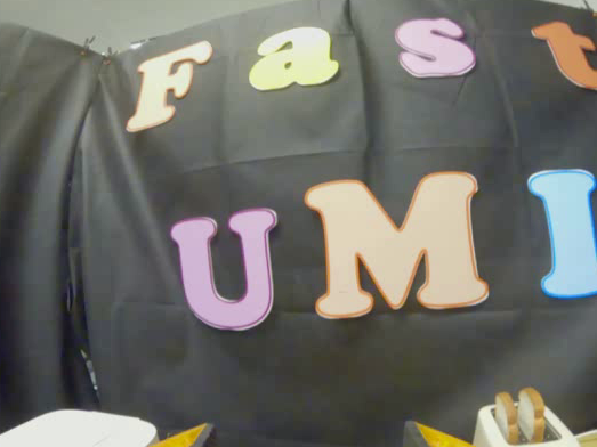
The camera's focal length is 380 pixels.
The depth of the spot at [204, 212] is 33.7 inches.
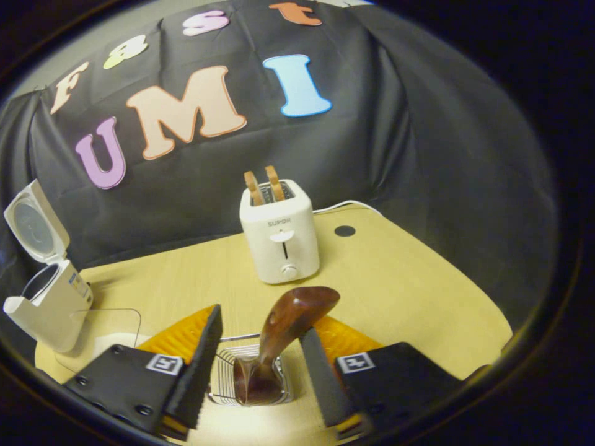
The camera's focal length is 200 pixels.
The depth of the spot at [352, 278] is 14.3 inches.
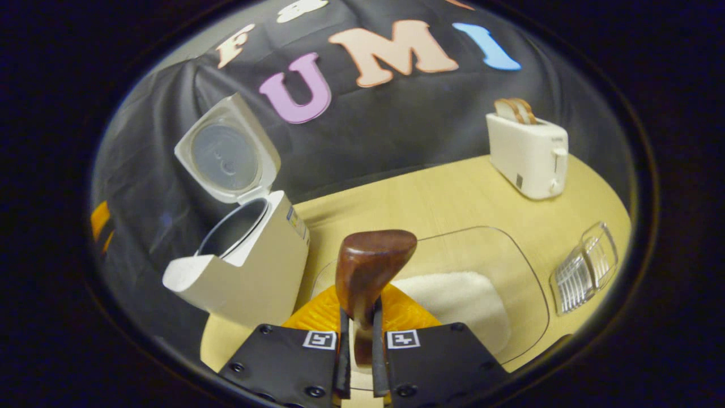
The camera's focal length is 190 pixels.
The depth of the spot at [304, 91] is 19.7 inches.
